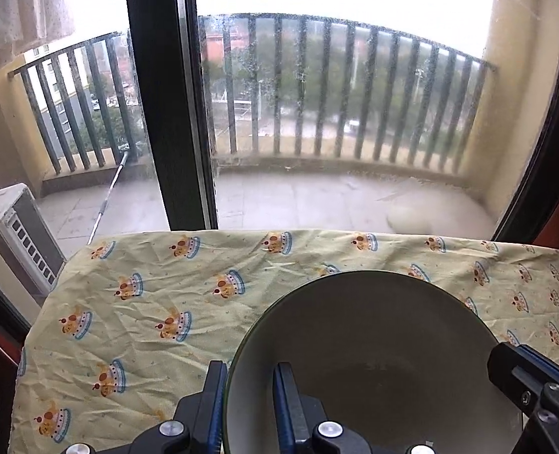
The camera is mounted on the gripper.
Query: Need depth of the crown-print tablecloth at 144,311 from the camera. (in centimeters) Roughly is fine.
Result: 30 centimeters.
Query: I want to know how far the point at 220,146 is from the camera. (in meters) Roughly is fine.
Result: Roughly 0.54 meters from the viewpoint.
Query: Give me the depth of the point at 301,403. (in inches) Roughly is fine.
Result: That's 3 inches.
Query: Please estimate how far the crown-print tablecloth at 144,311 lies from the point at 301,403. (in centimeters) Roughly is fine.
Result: Straight line: 26 centimeters.
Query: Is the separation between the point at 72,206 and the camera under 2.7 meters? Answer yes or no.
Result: yes
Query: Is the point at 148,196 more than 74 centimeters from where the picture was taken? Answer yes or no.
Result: yes
